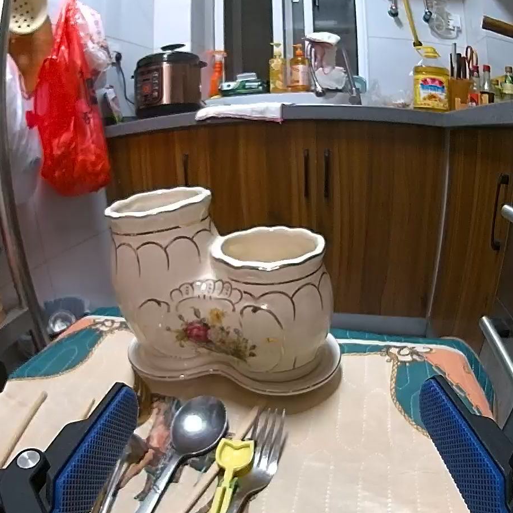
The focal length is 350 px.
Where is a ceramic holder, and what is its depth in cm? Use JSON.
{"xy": [222, 298], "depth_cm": 23.3}
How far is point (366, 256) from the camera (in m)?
1.111
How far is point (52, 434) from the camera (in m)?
0.219
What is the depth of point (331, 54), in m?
1.155
